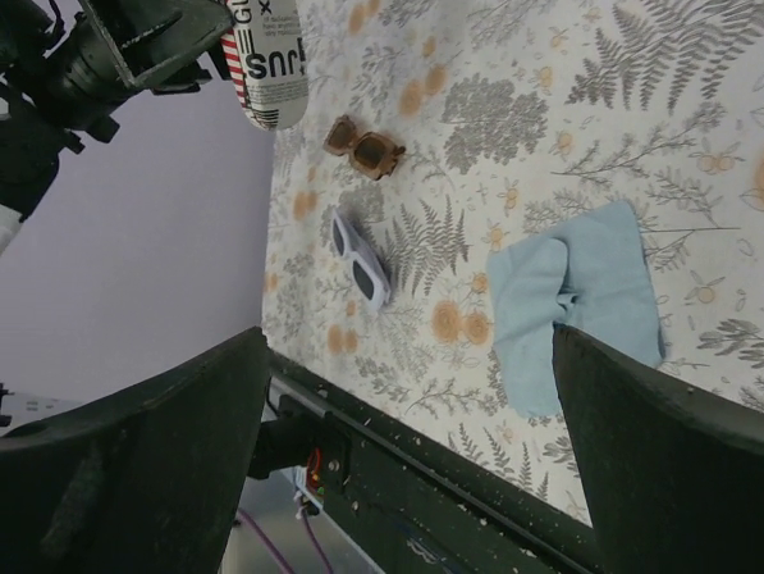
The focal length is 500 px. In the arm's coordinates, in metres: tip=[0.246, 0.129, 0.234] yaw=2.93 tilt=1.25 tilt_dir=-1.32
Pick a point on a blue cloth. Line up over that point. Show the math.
Blue cloth: at (579, 273)
Spot straight below the gripper: (727, 339)
Error right in the picture ~ -0.091 m
Error up in the picture ~ 0.048 m
Picture right, in the arm's axes = (cos(yaw), sin(yaw)) = (cos(2.93), sin(2.93)) = (-0.978, 0.210)
Picture up, in the arm's axes = (-sin(yaw), cos(yaw)) = (-0.210, -0.978)
Move = error right * picture right + error up * picture up = -0.091 * (-0.978, 0.210) + 0.048 * (-0.210, -0.978) = (0.079, -0.066) m
New position = tip + move = (0.246, 0.129) + (0.079, -0.066) = (0.325, 0.063) m
Distance to move = sqrt(0.079**2 + (-0.066)**2) = 0.103 m
Lined up already (within 0.02 m)? 0.103 >= 0.02, so no
